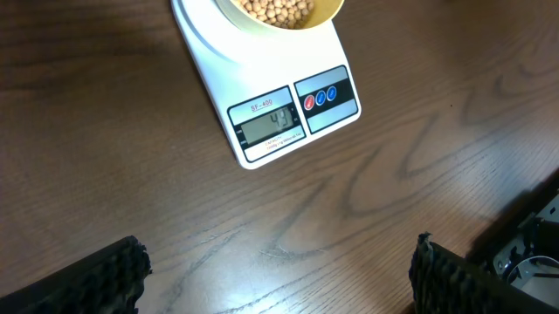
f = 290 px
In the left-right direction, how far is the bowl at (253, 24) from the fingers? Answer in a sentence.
Relative to the jaws, the side-to-side position of the bowl is 21 millimetres left.
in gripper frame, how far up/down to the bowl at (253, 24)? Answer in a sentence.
In the tool frame, the vertical correction needed to align with the bowl at (253, 24) is 68 millimetres up.
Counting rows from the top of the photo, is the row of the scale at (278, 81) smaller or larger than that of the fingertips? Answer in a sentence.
The row number is smaller for the scale at (278, 81).
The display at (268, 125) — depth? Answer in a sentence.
The distance between the lens and the display at (268, 125) is 274 millimetres.
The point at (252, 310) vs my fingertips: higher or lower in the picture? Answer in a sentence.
The point at (252, 310) is lower in the picture.
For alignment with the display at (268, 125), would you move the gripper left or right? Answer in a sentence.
For alignment with the display at (268, 125), the direction of travel is left.
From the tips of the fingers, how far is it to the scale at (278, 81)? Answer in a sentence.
From the end effector fingertips to the scale it is 209 millimetres.
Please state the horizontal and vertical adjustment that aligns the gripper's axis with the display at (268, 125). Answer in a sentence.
Aligning the claw with the display at (268, 125) in the tool frame takes 13 millimetres left and 21 millimetres down.
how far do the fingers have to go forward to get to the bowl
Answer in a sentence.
Moving straight along its axis, the tool tip reaches the level of the bowl after 164 millimetres.
